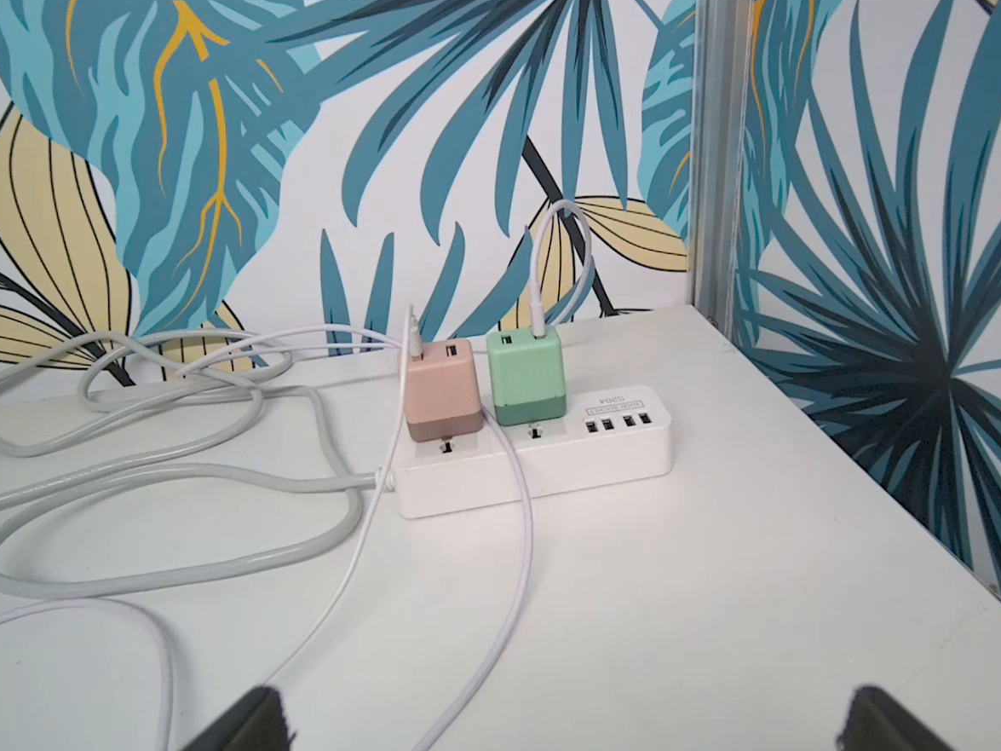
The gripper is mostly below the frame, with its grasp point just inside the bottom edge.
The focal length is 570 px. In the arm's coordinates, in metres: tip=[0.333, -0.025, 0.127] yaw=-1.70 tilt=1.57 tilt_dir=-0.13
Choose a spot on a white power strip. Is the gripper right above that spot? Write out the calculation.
White power strip: at (534, 470)
Going straight down, the gripper lands: below the image
Offset right in the image ≈ -0.025 m
Offset up in the image ≈ 0.210 m
Image right, in the arm's axes = (cos(yaw), sin(yaw)) = (cos(-1.70), sin(-1.70)) = (-0.129, -0.992)
Image up, in the arm's axes = (-sin(yaw), cos(yaw)) = (0.992, -0.129)
Move = offset right * image right + offset up * image up = -0.025 * (-0.129, -0.992) + 0.210 * (0.992, -0.129) = (0.212, -0.002) m
Target = tip + move = (0.333, -0.025) + (0.212, -0.002) = (0.545, -0.027) m
Length of the move = sqrt(0.212^2 + (-0.002)^2) = 0.212 m
Lined up (within 0.02 m)? 0.212 >= 0.02, so no
